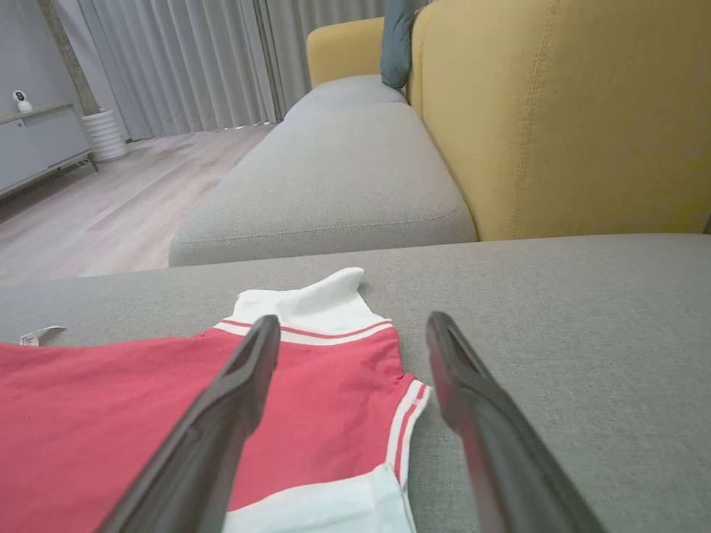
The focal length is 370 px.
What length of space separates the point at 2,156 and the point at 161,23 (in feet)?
6.560

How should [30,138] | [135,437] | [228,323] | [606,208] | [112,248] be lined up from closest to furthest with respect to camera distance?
[135,437] < [228,323] < [606,208] < [112,248] < [30,138]

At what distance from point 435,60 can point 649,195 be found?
785 millimetres

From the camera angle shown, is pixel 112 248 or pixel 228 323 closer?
pixel 228 323

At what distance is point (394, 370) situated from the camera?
0.251 metres

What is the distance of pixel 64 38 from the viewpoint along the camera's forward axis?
2.816 metres

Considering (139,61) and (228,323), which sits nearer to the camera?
(228,323)

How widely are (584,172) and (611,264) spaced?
0.179m

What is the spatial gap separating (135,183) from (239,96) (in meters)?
1.675

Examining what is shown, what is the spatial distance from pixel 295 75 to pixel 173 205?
2179 mm

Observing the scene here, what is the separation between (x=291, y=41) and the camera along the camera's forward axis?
334.5cm

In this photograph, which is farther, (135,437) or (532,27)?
(532,27)

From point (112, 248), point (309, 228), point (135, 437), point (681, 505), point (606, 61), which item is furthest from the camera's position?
point (112, 248)

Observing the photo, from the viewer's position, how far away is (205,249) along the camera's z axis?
2.103 ft

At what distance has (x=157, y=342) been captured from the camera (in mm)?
307

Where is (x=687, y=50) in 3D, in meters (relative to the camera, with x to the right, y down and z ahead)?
(0.374, -0.244, 0.416)

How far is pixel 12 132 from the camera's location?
2.148m

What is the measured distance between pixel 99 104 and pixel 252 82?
1.408m

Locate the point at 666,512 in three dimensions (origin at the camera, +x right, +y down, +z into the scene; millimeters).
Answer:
(160, 126, 173)

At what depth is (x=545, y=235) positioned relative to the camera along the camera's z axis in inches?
21.45

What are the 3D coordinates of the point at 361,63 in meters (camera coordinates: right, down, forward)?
(0.040, -1.361, 2.551)

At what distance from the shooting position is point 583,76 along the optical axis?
440 millimetres

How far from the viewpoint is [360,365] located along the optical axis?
252mm
